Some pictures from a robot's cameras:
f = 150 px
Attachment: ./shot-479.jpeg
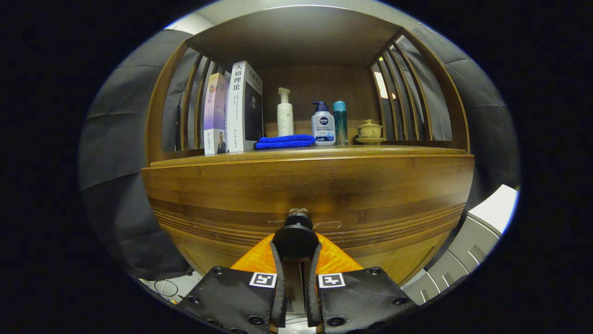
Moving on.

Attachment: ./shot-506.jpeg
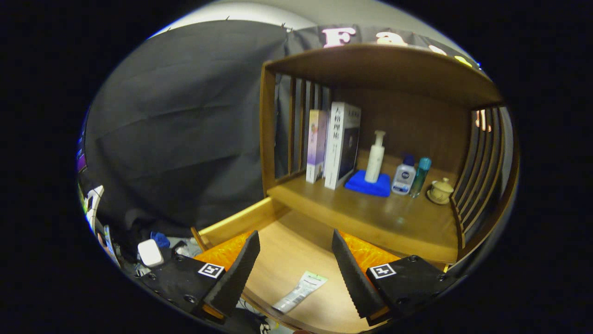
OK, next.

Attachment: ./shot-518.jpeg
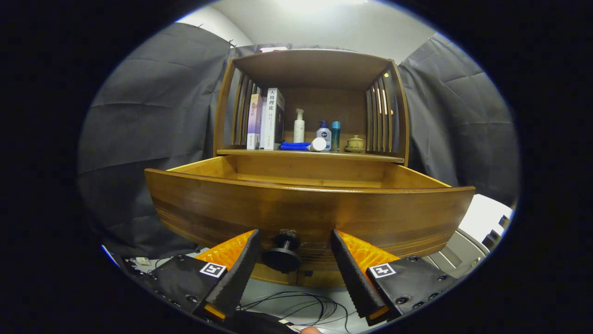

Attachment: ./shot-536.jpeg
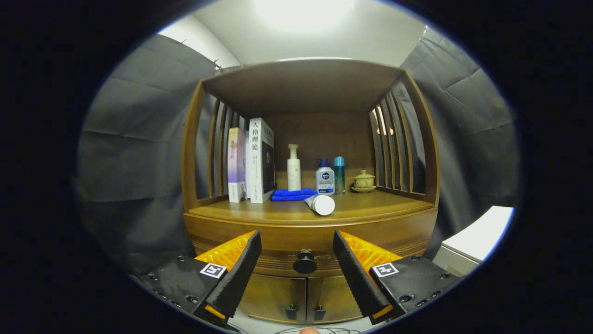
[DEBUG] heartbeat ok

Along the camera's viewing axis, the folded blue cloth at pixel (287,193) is 425 mm out.
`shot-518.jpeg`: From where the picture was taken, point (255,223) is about 148 mm away.
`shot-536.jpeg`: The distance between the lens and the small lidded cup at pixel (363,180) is 479 mm.
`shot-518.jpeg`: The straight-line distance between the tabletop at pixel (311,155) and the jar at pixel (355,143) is 313 mm.
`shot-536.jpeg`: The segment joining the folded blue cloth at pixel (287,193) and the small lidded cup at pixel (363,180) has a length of 258 mm.
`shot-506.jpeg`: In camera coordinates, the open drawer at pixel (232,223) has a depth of 307 mm.
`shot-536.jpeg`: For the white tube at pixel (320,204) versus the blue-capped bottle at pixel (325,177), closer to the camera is the white tube.
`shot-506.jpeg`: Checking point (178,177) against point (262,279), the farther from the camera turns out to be point (178,177).
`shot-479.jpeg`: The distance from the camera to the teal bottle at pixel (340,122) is 378 mm.
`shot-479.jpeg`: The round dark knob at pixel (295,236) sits 113 mm from the camera.
